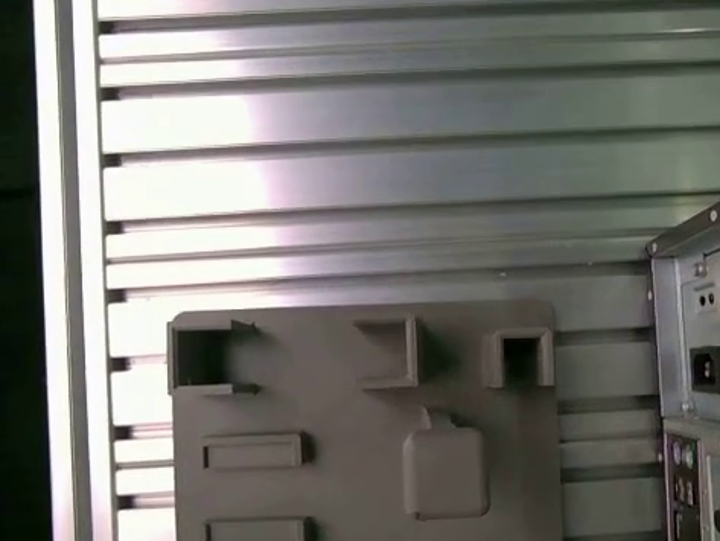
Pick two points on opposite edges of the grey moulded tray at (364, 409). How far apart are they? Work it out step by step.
True span ≈ 21.6 cm
Opposite edges: (175, 497), (560, 481)
Span in pixels = √((560 − 175)² + (497 − 481)²) = 385 px
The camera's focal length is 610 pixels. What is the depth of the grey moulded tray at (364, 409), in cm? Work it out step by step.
Depth = focal length × true span ÷ span in pixels = 610 × 21.6 ÷ 385 = 34.2 cm
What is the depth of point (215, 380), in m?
0.338
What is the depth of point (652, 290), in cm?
34.7
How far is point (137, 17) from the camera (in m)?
0.353
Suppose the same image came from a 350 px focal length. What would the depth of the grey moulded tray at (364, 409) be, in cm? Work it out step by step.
Depth = focal length × true span ÷ span in pixels = 350 × 21.6 ÷ 385 = 19.6 cm
